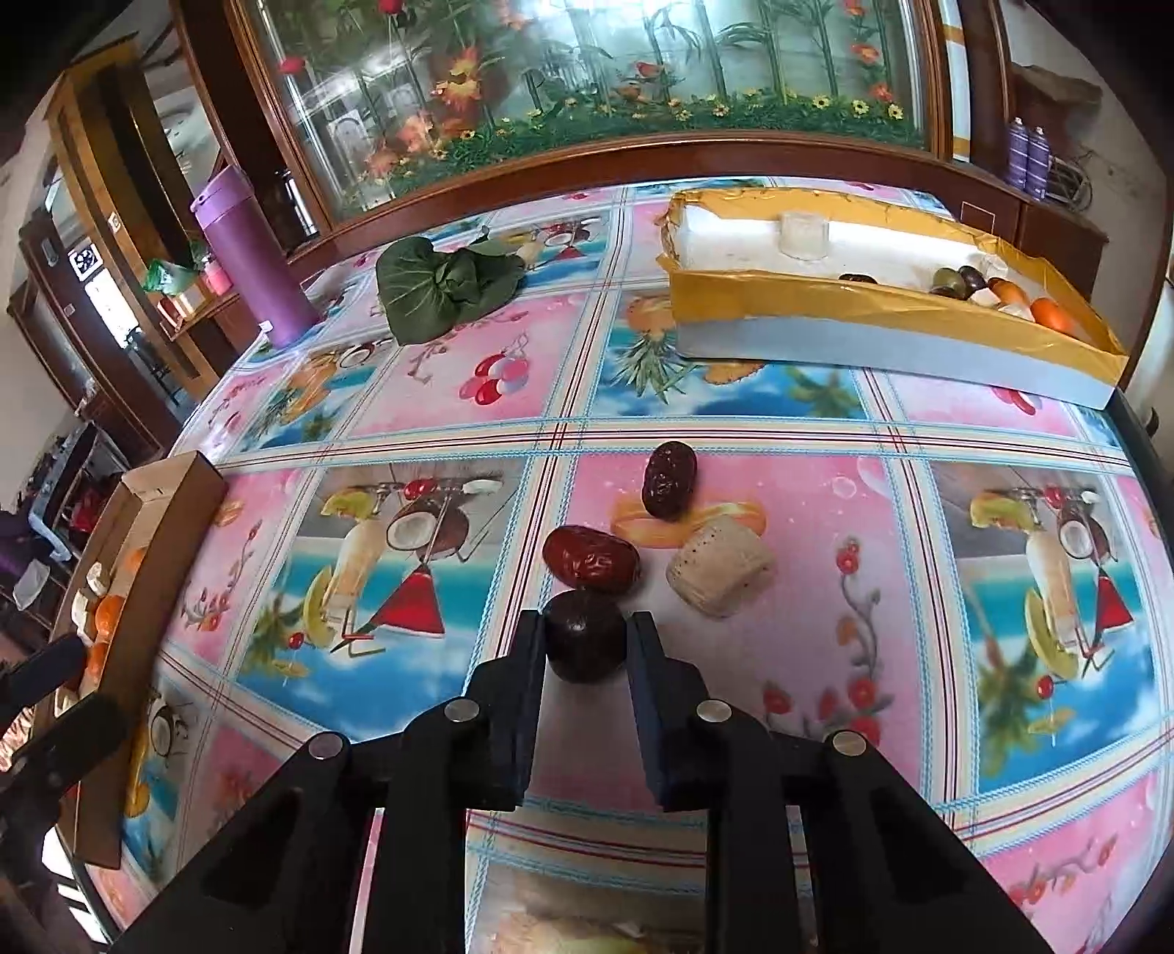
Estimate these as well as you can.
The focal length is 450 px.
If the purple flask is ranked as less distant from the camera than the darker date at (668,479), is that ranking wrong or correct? wrong
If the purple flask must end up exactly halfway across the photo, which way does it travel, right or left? right
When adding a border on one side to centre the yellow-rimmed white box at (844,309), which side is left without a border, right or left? left
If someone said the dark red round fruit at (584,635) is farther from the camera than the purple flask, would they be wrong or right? wrong
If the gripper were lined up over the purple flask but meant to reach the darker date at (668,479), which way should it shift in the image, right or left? right
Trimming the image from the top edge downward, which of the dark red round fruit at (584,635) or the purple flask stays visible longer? the dark red round fruit
